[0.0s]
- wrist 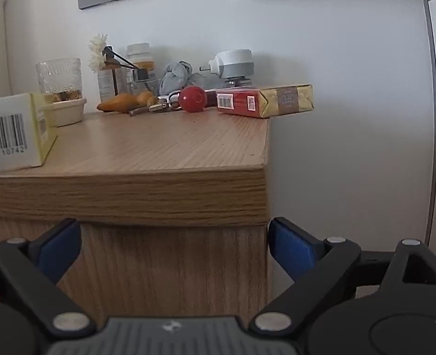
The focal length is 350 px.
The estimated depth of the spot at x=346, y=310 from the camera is 6.3 cm.
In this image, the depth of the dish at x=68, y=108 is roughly 39.2 cm.
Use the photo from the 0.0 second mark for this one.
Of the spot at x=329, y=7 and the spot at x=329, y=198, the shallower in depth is the spot at x=329, y=7.
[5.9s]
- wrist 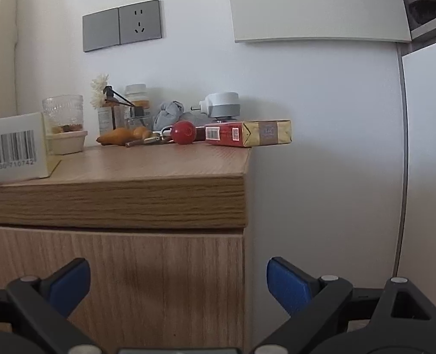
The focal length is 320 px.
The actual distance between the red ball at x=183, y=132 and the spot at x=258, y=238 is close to 32.4 cm.
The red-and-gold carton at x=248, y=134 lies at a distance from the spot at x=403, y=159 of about 45.2 cm.
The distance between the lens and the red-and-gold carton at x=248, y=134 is 26.8 cm.
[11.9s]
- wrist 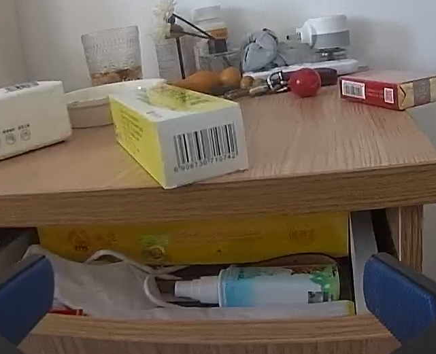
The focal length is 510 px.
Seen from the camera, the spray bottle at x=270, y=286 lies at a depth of 37.3 cm.
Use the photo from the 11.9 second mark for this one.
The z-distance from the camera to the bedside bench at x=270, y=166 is 29.4 cm.
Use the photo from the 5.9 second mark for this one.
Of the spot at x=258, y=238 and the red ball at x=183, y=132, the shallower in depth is the red ball at x=183, y=132.
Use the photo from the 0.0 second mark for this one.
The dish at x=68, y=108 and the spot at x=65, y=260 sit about 33.1 cm from each other.
